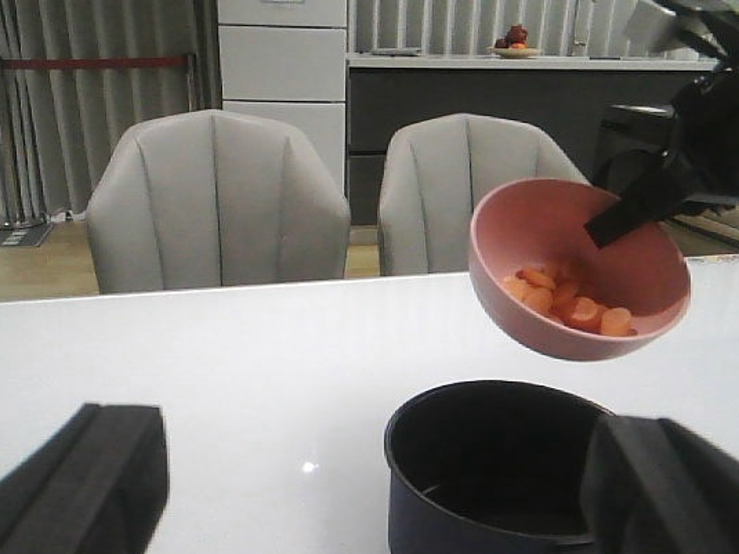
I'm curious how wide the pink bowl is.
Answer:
about 13.0 cm
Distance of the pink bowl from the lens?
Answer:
about 44.8 cm
